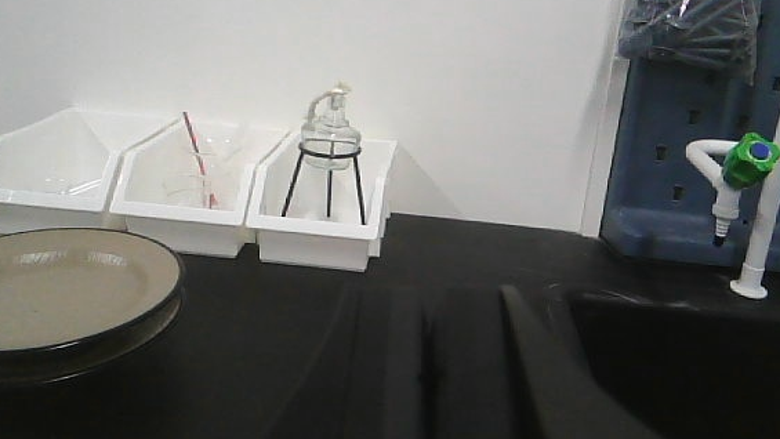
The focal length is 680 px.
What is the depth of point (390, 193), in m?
1.024
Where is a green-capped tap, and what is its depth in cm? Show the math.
Position in the image: (753, 158)
Opposite edges: (733, 187), (764, 140)
Apparent size = √((764 - 733)² + (187 - 140)²) = 56 px
True size ≈ 5.4 cm
Distance = focal length × true size / apparent size = 680 × 5.4 / 56 = 65.6 cm
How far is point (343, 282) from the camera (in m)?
0.795
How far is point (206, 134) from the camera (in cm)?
97.8
